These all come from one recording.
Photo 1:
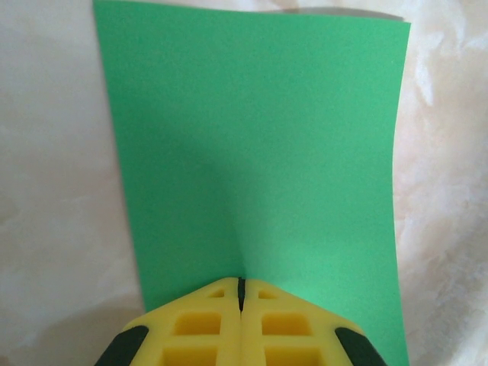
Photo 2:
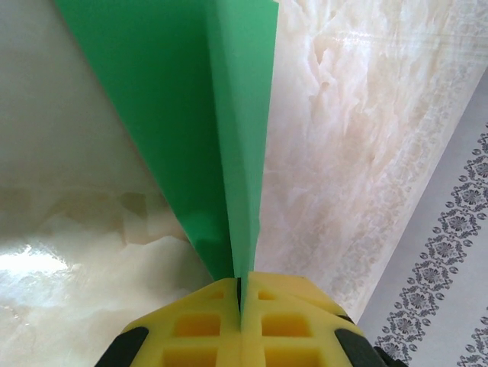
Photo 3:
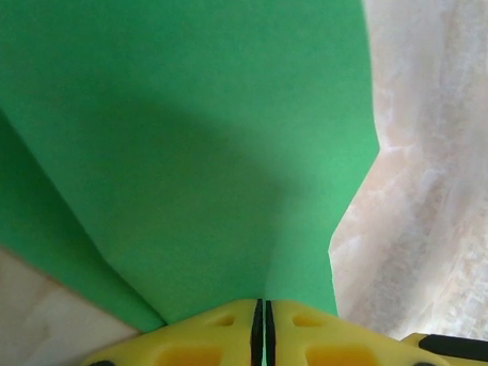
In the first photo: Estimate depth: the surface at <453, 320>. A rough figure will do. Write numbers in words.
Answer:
Seventeen centimetres
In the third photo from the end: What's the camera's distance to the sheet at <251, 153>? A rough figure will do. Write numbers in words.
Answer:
Nine centimetres
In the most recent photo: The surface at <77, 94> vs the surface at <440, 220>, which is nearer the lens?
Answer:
The surface at <77, 94>
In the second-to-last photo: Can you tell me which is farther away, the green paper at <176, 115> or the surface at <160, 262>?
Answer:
The surface at <160, 262>
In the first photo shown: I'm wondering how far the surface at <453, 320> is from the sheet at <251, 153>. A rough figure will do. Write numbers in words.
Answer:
Seventeen centimetres
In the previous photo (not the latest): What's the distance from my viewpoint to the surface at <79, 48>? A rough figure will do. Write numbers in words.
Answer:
Eight centimetres
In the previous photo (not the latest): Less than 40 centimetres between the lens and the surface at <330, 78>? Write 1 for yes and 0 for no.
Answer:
1
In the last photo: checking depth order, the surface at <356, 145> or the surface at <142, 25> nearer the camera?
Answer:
The surface at <142, 25>
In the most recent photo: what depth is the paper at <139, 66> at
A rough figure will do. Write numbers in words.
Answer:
Six centimetres
